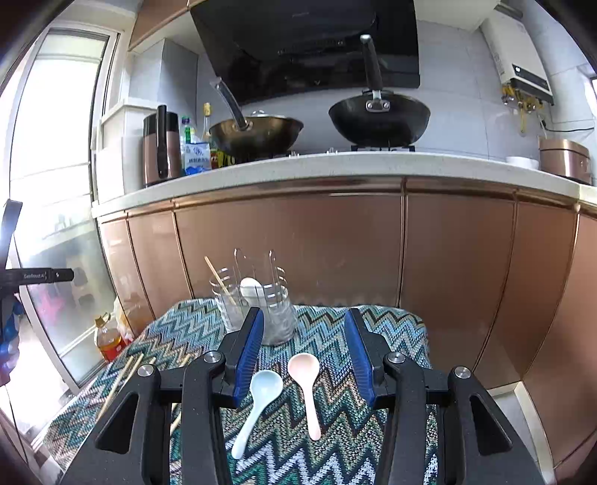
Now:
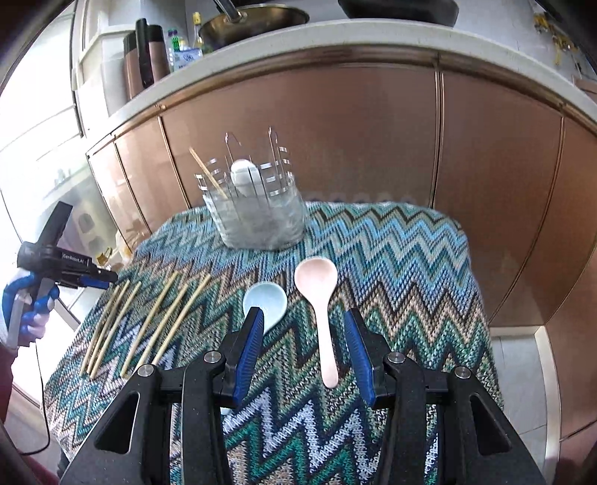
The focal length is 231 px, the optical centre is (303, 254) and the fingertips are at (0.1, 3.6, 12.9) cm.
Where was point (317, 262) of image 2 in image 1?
[304, 356]
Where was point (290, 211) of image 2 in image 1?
[284, 318]
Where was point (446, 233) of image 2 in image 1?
[406, 328]
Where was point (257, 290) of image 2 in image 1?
[259, 376]
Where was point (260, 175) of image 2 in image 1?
[264, 292]
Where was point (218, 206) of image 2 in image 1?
[228, 309]
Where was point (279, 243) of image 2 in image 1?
[275, 341]
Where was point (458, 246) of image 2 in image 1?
[415, 338]
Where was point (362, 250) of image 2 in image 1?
[338, 346]
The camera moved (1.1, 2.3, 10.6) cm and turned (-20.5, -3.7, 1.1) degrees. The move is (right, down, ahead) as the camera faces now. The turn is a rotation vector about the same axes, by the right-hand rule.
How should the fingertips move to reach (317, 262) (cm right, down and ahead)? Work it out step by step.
In image 1: (304, 356)
Lens distortion: small
Without the rotation = (304, 356) rotated by (20.5, 3.7, -1.1) degrees = (319, 267)
Disparity in y = 267 - 262 = 5 px, too small to triangulate
Depth: about 27.2 cm
Right of the camera = (x - centre x) * depth / focal length = (317 - 303) * 27.2 / 231 = 1.6 cm
Down from the camera = (y - centre y) * depth / focal length = (262 - 254) * 27.2 / 231 = 0.9 cm
From the fingertips = (right, down, depth) - fingertips = (1.6, 0.9, 27.2) - (0.1, 3.6, 12.9) = (1.5, -2.7, 14.3) cm
Between the fingers? no
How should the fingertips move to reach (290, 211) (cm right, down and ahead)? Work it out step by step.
In image 1: (284, 318)
Lens distortion: too large to triangulate
Depth: about 30.4 cm
Right of the camera = (x - centre x) * depth / focal length = (290 - 303) * 30.4 / 231 = -1.7 cm
Down from the camera = (y - centre y) * depth / focal length = (211 - 254) * 30.4 / 231 = -5.7 cm
From the fingertips = (right, down, depth) - fingertips = (-1.7, -5.7, 30.4) - (0.1, 3.6, 12.9) = (-1.8, -9.3, 17.5) cm
Between the fingers? no
